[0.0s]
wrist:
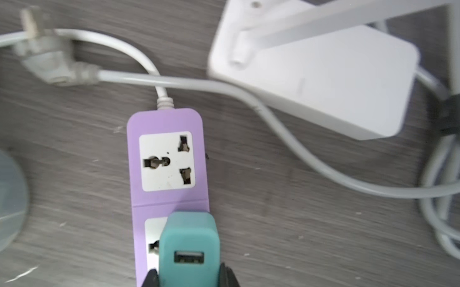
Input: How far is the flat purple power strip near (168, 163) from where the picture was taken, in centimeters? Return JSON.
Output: {"answer_cm": 12.6}
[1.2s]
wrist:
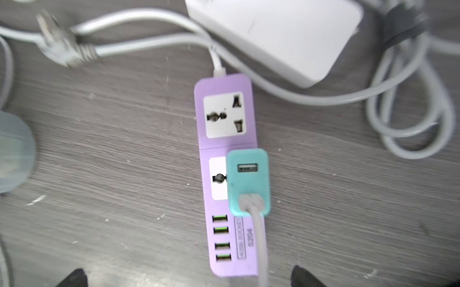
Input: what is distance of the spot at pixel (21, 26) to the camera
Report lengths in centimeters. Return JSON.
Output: {"answer_cm": 20.9}
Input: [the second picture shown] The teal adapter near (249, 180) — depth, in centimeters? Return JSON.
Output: {"answer_cm": 14.4}
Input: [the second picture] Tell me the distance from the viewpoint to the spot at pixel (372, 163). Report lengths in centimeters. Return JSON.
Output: {"answer_cm": 22.2}
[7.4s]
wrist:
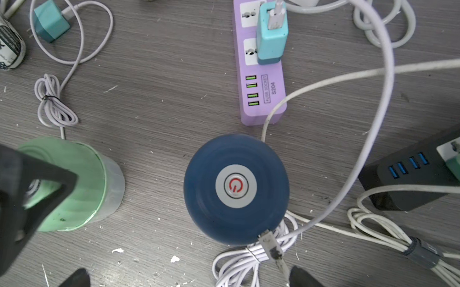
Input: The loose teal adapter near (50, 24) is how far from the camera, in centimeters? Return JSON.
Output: {"answer_cm": 28.4}
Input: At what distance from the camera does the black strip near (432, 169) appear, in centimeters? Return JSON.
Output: {"answer_cm": 24.6}
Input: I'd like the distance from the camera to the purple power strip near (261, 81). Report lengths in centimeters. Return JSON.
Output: {"answer_cm": 26.6}
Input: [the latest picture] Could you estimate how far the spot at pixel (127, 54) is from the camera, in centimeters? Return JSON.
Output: {"answer_cm": 30.9}
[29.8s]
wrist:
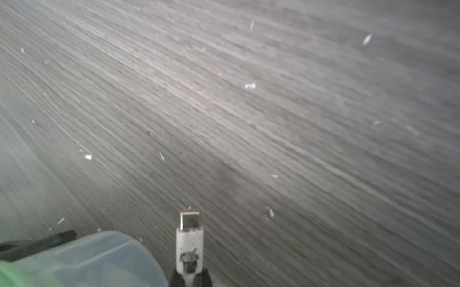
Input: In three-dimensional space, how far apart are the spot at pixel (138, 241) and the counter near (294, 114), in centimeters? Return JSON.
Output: {"answer_cm": 10.8}
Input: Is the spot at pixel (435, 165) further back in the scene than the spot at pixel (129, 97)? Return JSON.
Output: {"answer": false}
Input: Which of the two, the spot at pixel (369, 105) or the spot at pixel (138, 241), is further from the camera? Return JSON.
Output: {"answer": "spot at pixel (138, 241)"}
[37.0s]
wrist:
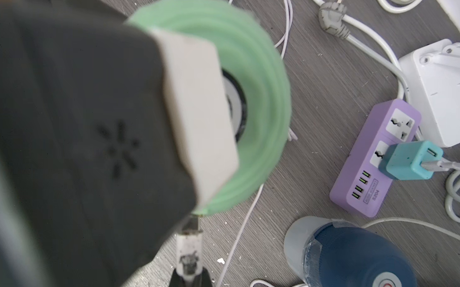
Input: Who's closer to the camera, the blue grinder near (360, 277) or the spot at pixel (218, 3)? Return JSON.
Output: {"answer": "spot at pixel (218, 3)"}
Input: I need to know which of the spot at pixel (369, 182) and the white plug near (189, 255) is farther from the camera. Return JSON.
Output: {"answer": "spot at pixel (369, 182)"}
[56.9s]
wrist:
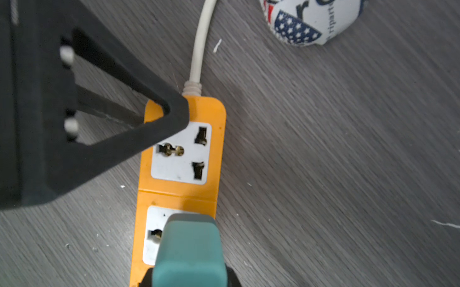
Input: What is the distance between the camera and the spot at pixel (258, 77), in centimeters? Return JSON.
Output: {"answer_cm": 15.7}
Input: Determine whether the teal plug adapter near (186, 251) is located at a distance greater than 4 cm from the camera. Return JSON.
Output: {"answer": true}
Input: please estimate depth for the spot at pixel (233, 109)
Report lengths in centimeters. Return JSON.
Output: {"answer_cm": 15.5}
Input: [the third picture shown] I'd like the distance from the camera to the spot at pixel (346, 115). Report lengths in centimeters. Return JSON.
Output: {"answer_cm": 28.8}
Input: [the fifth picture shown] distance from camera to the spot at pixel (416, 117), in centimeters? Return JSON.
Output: {"answer_cm": 34.2}
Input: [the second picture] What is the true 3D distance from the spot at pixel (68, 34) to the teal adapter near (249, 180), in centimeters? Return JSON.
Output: {"answer_cm": 22.6}
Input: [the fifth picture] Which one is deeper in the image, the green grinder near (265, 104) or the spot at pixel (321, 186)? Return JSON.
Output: {"answer": "spot at pixel (321, 186)"}
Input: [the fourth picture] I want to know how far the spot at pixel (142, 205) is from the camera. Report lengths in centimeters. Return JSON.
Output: {"answer_cm": 11.7}
